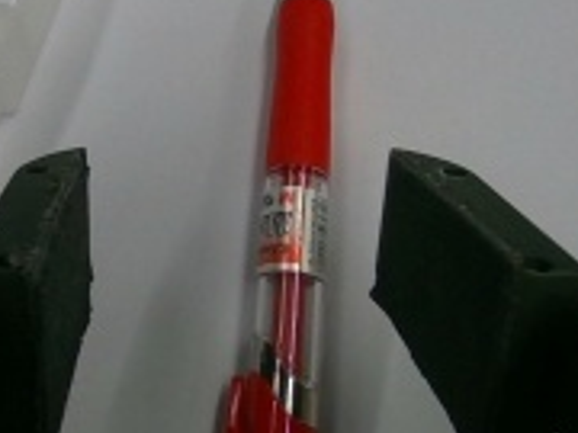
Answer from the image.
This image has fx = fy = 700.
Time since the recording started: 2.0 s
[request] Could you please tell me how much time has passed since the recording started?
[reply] 2.0 s
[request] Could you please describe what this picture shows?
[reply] A red pen with a clear barrel lies on a pale surface between two dark gripper jaws.
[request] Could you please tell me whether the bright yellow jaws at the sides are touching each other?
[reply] The jaws are dark, not yellow, and they're apart.
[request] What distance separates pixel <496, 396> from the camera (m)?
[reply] 0.077 m
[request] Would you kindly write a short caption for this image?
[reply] A red pen between the jaws of a gripper.
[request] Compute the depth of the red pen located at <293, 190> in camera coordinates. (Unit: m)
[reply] 0.125 m
